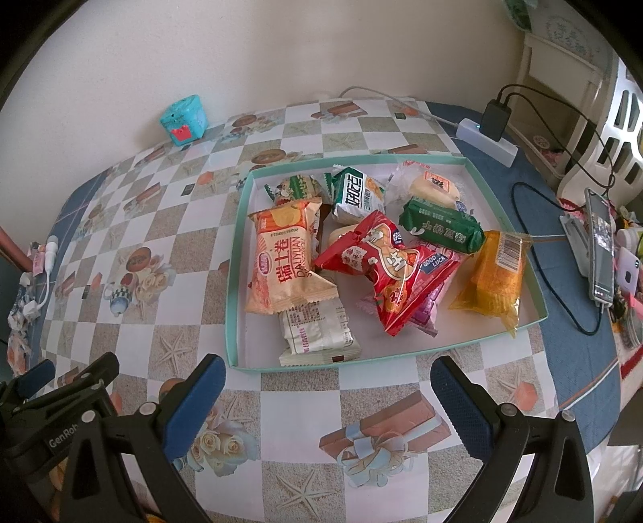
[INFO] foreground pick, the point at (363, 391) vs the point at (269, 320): The point at (363, 391)
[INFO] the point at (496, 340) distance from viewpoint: 0.192 m
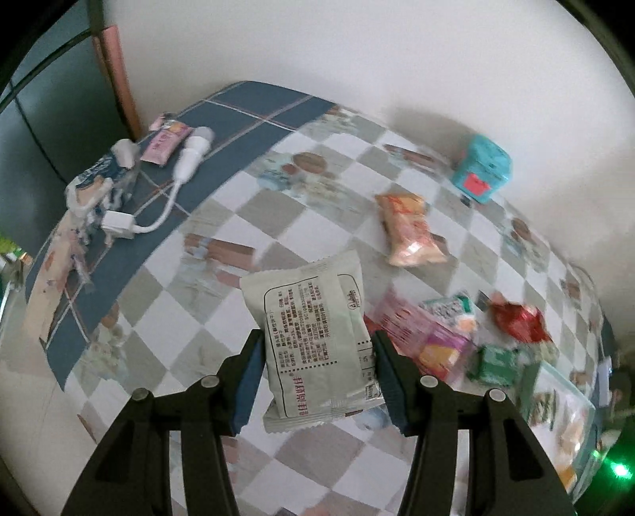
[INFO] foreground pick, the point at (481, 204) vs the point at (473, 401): The point at (473, 401)
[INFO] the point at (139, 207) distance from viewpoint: 0.277 m
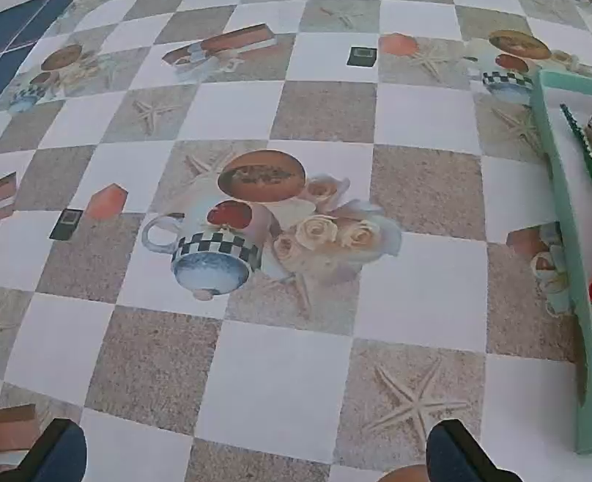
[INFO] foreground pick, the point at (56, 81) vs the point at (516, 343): The point at (516, 343)
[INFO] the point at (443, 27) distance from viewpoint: 0.333 m
